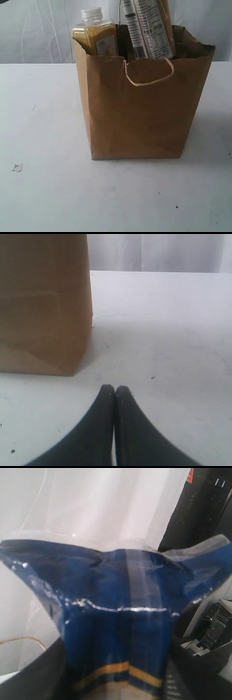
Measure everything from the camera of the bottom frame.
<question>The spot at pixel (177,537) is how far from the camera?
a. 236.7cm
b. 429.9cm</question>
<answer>a</answer>
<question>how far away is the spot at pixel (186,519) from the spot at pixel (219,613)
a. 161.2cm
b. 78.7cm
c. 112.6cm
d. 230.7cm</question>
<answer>c</answer>
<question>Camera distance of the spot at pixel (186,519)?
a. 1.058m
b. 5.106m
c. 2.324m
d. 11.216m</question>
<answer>c</answer>
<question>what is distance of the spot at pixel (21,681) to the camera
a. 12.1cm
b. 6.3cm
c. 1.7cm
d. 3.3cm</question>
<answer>b</answer>
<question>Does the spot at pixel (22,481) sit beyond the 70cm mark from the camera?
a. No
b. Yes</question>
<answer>a</answer>
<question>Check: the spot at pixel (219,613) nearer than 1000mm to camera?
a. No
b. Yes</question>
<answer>a</answer>
